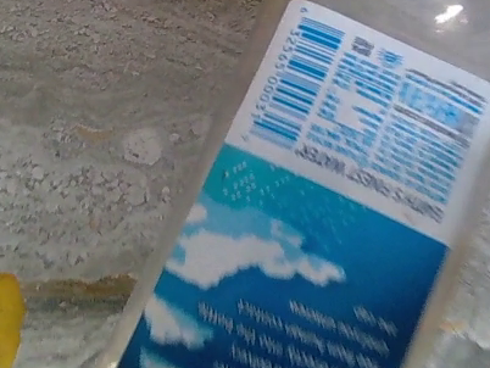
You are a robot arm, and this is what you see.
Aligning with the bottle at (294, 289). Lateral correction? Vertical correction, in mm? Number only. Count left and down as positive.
[-6, -17]
